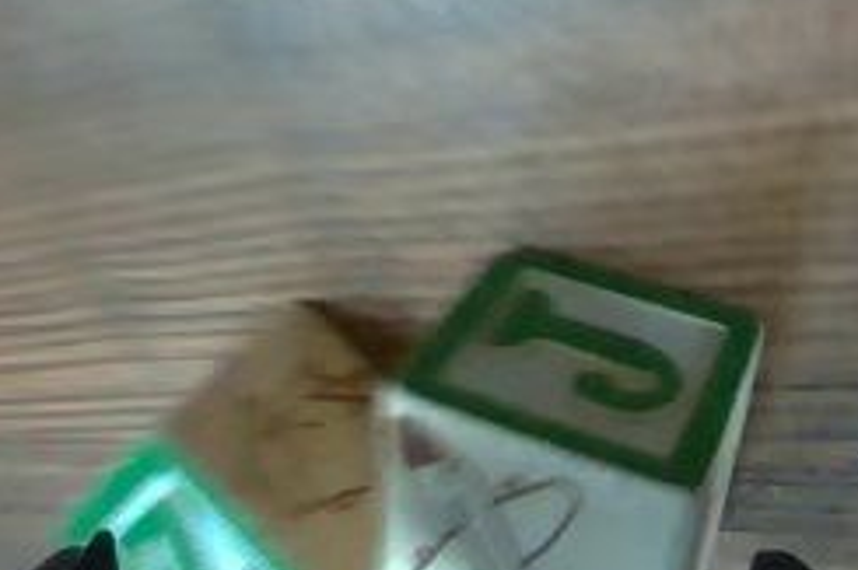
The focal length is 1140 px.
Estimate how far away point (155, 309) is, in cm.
16.3
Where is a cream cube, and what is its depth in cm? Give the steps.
Location: (565, 403)
Edges: (382, 427), (714, 527)
Size in pixels = sqrt((714 - 382)^2 + (527 - 427)^2) = 347 px
Real size ≈ 3.2 cm
Depth = focal length * real size / size in pixels = 1140 * 3.2 / 347 = 10.5 cm
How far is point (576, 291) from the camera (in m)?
0.123
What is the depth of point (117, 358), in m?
0.171
